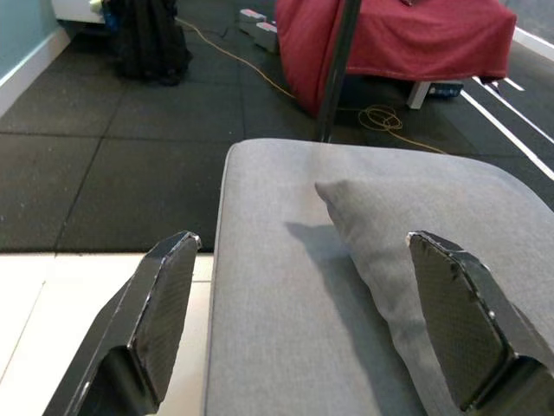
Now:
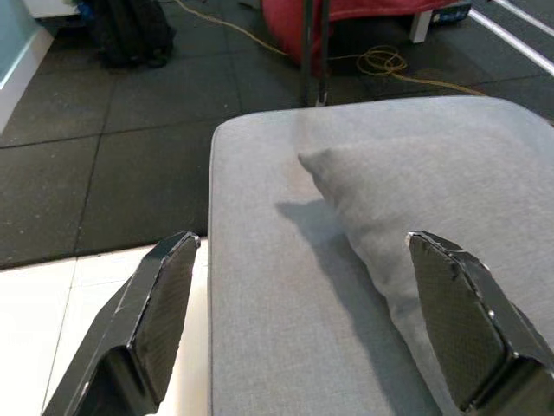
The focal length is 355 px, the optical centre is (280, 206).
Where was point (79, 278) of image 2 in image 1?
[55, 275]
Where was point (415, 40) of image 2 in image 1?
[411, 106]
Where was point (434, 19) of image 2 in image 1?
[430, 91]
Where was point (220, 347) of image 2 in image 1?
[222, 350]
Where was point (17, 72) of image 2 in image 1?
[29, 64]
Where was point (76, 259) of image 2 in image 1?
[55, 255]
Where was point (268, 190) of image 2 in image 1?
[281, 209]
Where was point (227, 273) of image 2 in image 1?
[235, 280]
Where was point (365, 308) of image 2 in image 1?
[369, 331]
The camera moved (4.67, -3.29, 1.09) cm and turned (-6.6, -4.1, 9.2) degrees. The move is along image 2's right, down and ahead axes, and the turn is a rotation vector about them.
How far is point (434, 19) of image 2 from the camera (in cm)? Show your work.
Same point in image 1: (430, 91)
Lens distortion: small
With the camera's turn undone = (430, 91) rotated by (6.6, 4.1, -9.2) degrees = (444, 12)
Shift in x = 444 - 434 = 10 px
Pixels from centre = 444 - 280 = 164 px
Depth = (focal length * move right - pixels from centre * move ahead) / shift = (355 * 4.67 - 164 * 1.09) / 10 = (1657.85 - 178.76) / 10 = 1479.09 / 10 = 147.9 cm
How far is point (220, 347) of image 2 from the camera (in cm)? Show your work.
Same point in image 1: (222, 350)
Lens distortion: small
With the camera's turn undone = (222, 350) rotated by (6.6, 4.1, -9.2) degrees = (269, 309)
Shift in x = 269 - 220 = 49 px
Pixels from centre = 269 - 280 = -11 px
Depth = (focal length * move right - pixels from centre * move ahead) / shift = (355 * 4.67 - (-11) * 1.09) / 49 = (1657.85 - (-11.99)) / 49 = 1669.84 / 49 = 34.1 cm
